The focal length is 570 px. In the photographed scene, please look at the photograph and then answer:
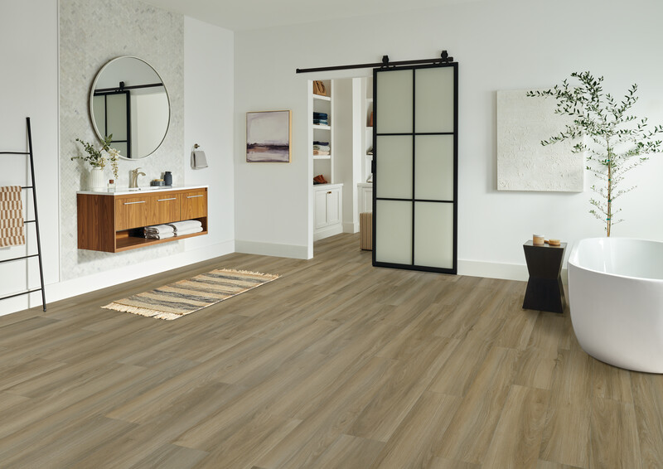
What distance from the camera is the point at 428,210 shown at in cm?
584

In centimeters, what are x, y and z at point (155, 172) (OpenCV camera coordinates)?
(-178, -62, 572)

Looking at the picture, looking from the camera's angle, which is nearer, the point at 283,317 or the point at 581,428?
the point at 581,428

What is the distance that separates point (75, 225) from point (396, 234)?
3129 millimetres

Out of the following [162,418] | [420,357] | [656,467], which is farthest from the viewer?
[420,357]

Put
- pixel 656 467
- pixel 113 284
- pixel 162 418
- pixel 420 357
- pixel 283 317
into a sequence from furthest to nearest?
pixel 113 284 > pixel 283 317 > pixel 420 357 > pixel 162 418 > pixel 656 467

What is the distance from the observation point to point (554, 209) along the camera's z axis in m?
5.28

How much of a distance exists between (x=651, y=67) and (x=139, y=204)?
15.0 feet

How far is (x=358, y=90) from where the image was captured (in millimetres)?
8703

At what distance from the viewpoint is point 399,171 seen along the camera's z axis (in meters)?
5.96

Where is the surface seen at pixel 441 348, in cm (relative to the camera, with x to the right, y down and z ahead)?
(69, 72, 357)

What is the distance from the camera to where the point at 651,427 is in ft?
8.20

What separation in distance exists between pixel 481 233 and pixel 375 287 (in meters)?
1.26

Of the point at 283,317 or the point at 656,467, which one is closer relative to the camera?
the point at 656,467

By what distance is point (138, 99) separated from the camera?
5410 millimetres

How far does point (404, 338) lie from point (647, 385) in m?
1.42

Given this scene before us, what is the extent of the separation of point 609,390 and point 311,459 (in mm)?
1651

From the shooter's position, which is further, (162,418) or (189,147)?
(189,147)

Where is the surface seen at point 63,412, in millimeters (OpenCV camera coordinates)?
(-1255, 832, 2652)

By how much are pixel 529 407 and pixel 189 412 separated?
1619 mm

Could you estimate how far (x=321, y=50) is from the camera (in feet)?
20.5

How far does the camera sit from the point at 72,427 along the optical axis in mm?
2506

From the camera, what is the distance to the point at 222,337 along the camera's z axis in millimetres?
3775
